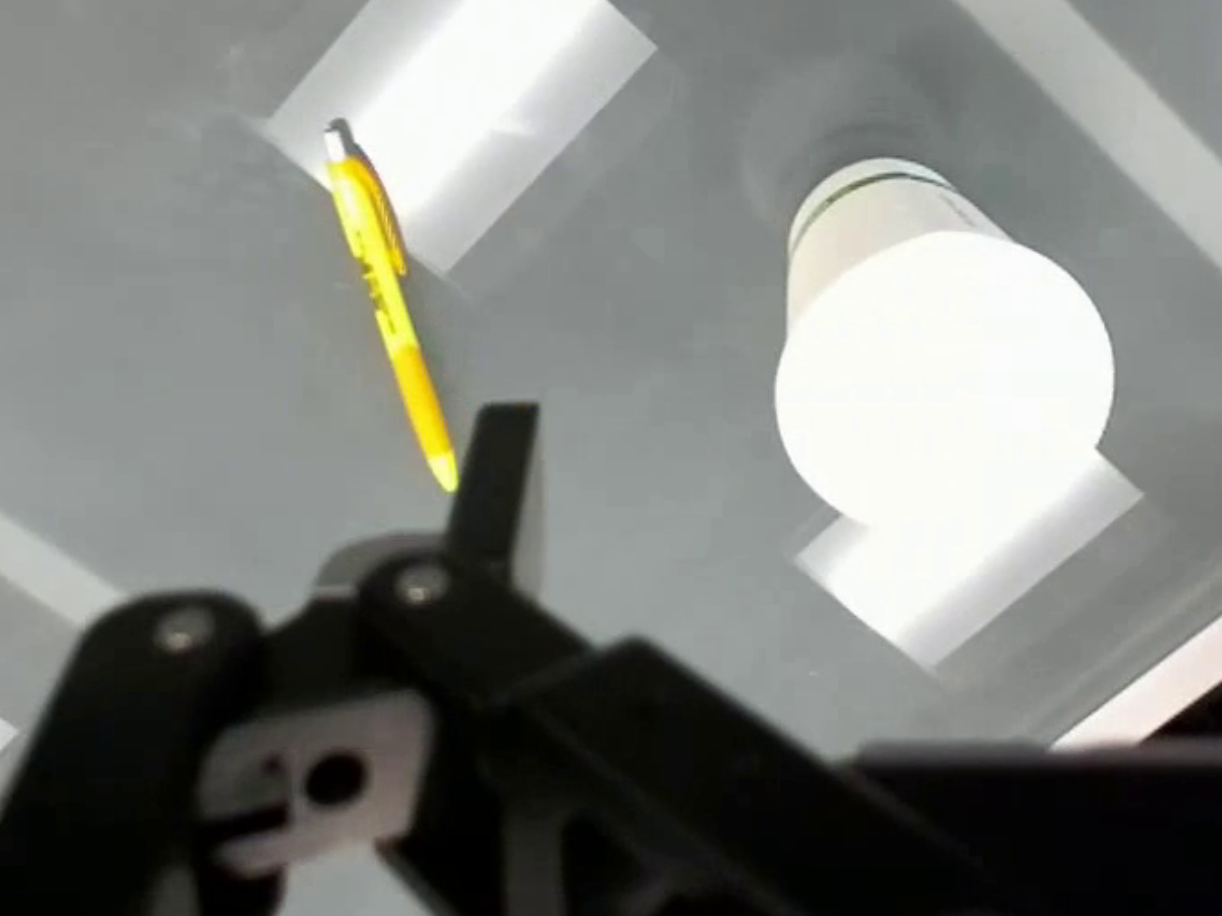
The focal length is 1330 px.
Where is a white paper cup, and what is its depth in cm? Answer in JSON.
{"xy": [945, 384], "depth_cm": 35.5}
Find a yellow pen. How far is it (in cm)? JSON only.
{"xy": [366, 212], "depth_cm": 44.1}
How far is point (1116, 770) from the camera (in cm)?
9.5
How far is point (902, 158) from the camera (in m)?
0.44
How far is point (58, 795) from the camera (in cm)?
8.9
